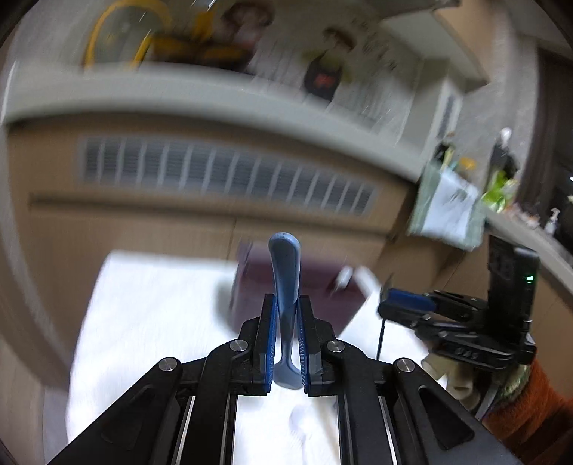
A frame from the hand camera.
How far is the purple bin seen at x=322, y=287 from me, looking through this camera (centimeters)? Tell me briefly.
Depth: 36.8cm.
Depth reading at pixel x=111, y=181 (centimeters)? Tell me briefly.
It's roughly 28.8cm from the lens.
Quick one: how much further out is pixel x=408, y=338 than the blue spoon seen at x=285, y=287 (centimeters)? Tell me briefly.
The gap is 28.9cm.
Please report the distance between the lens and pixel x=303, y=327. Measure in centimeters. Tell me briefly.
I'd estimate 8.9cm.
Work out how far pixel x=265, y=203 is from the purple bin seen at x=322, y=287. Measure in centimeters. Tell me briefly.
Around 17.6cm.
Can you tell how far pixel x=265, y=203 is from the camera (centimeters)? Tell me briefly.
The camera is 40.7cm from pixel x=265, y=203.
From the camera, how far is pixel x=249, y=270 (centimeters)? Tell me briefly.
Around 32.2cm.
